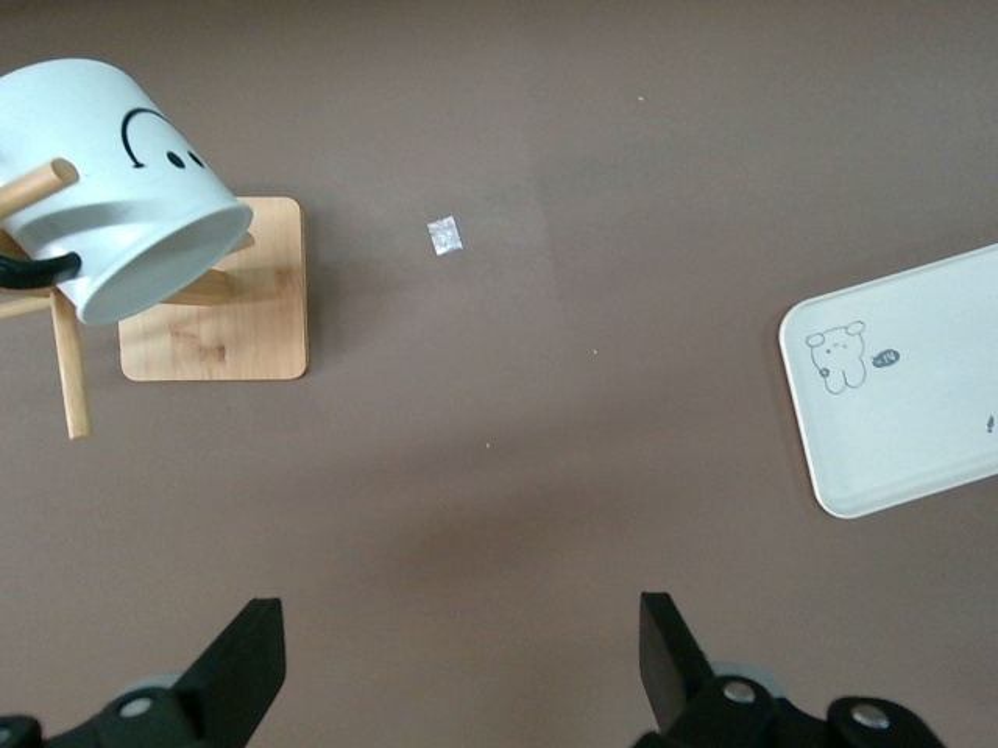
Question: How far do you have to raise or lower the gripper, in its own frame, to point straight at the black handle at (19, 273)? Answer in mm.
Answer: The up/down move of the end effector in its own frame that lines it up with the black handle at (19, 273) is 97 mm up.

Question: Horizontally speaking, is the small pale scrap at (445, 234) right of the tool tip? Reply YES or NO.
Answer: NO.

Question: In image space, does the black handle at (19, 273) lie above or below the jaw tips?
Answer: The black handle at (19, 273) appears above the jaw tips in the shot.

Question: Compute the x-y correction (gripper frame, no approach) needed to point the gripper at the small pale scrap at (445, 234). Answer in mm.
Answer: The gripper should go 43 mm left and 159 mm up.

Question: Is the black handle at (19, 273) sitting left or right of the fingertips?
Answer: The answer is left.

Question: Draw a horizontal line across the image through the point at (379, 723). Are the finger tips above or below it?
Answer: The finger tips appear above the point at (379, 723) in the image.

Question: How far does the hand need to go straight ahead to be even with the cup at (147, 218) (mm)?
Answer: I'd say 94 mm.

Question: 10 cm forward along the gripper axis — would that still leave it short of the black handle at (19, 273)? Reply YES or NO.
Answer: NO.

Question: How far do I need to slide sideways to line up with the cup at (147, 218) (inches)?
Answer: Roughly 5.4 in left.

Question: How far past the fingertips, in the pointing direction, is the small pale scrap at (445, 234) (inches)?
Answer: 15.4 in or so.

